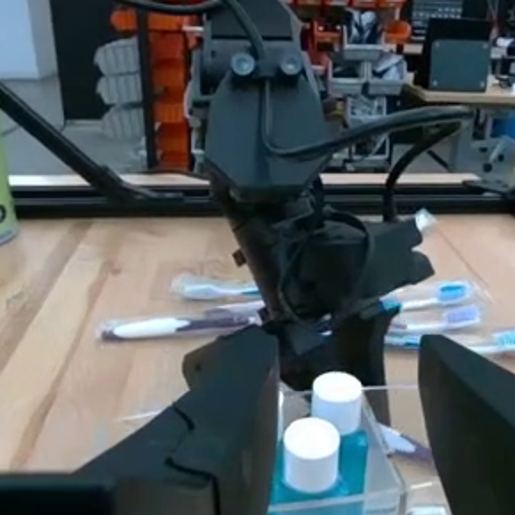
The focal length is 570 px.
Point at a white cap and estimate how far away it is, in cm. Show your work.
Location: (312, 441)
Edges: (311, 418), (311, 492)
Span in the image = 492 - 418 = 74 px
Actual span ~ 2.9 cm
Depth = focal length * actual span / span in the image = 570 * 2.9 / 74 = 22.3 cm
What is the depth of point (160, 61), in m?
2.541
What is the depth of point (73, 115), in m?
4.285
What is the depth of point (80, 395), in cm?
39.5
